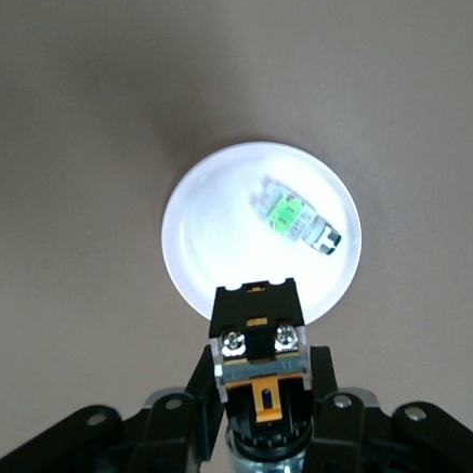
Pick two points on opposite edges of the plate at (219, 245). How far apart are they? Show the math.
Real size ≈ 18.3 cm
Edges: (163, 227), (361, 235)
Size in the image = √((361 − 163)² + (235 − 227)²) = 198 px
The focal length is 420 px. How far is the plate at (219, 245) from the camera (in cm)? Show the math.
Depth = focal length × real size / size in the image = 420 × 18.3 / 198 = 38.8 cm
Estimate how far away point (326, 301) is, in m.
0.409
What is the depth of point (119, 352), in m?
0.423
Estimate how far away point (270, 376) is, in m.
0.118
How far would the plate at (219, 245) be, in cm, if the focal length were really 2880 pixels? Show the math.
Depth = focal length × real size / size in the image = 2880 × 18.3 / 198 = 266.2 cm
